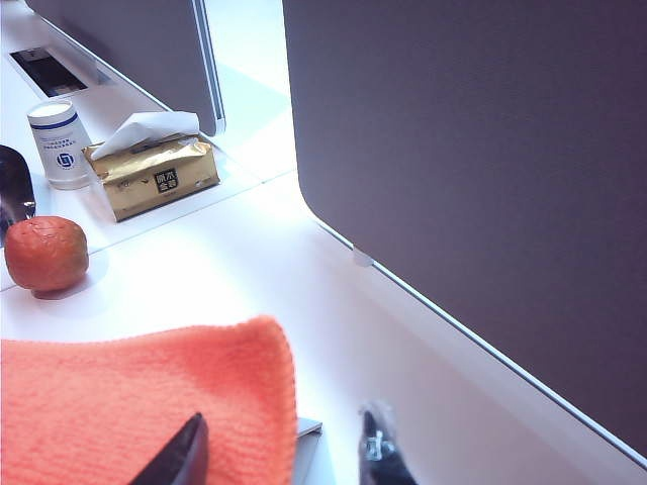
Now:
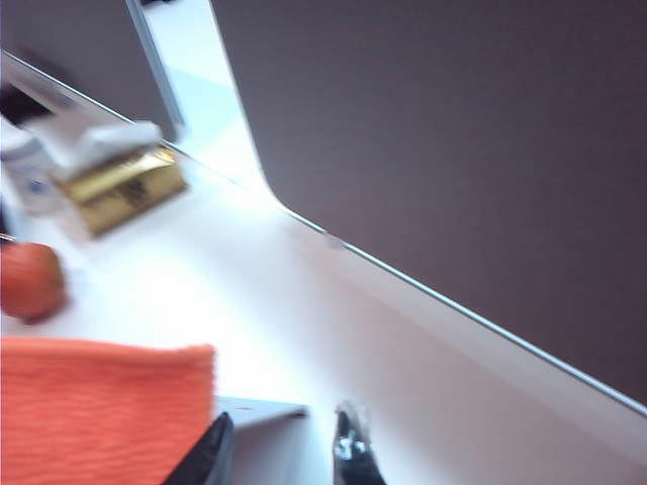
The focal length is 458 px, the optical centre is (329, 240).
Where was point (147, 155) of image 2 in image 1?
[183, 144]
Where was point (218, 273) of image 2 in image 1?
[242, 273]
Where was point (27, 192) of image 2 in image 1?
[56, 164]
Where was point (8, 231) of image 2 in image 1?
[35, 201]
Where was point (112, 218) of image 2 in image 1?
[140, 203]
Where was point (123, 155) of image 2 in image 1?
[160, 140]
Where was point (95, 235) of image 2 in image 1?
[120, 218]
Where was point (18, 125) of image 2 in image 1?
[51, 95]
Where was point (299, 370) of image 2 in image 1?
[317, 386]
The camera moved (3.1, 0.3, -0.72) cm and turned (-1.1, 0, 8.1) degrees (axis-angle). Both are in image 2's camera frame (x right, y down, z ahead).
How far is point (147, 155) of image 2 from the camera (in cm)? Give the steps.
In image 1: (183, 144)
Lens distortion: small
Corrected for the turn = (183, 144) rotated by (1.1, 0, -8.1) degrees = (170, 156)
Parallax in x = 170 - 147 = 23 px
Pixels from centre = 170 - 329 = -159 px
Depth = (focal length * move right - pixels from centre * move ahead) / parallax = (458 * 3.1 - (-159) * (-0.72)) / 23 = (1419.8 - 114.48) / 23 = 1305.32 / 23 = 56.8 cm
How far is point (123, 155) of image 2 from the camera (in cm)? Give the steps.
In image 1: (160, 140)
Lens distortion: small
Corrected for the turn = (160, 140) rotated by (1.1, 0, -8.1) degrees = (146, 156)
Parallax in x = 146 - 123 = 23 px
Pixels from centre = 146 - 329 = -183 px
Depth = (focal length * move right - pixels from centre * move ahead) / parallax = (458 * 3.1 - (-183) * (-0.72)) / 23 = (1419.8 - 131.76) / 23 = 1288.04 / 23 = 56.0 cm
